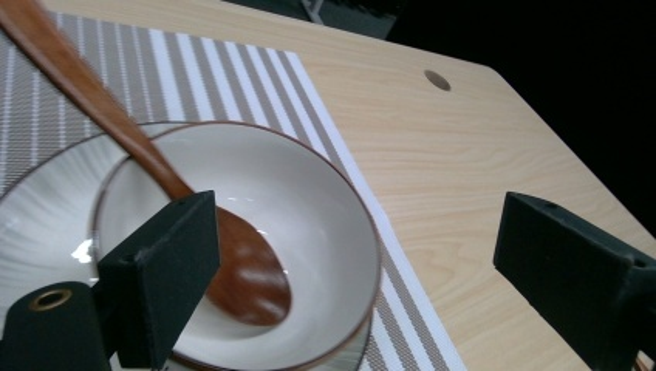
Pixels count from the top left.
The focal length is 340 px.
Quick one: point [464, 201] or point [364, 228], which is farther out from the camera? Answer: point [464, 201]
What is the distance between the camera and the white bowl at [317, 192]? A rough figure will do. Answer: approx. 18 cm
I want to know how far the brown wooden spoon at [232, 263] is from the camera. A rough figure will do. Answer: approx. 16 cm
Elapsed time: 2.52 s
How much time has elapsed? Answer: The elapsed time is 2.52 s.
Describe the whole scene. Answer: A light wood-grain table holds a striped grey and white placemat with a plate, a white brown-rimmed bowl and a wooden spoon on it. Two black gripper fingers reach in from the lower part of the view, one in front of the bowl and one over the bare table. The area beyond the table is dark.
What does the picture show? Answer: A brown wooden spoon rests in a white bowl on a plate, with a striped placemat beneath them and dark gripper fingers in the foreground.
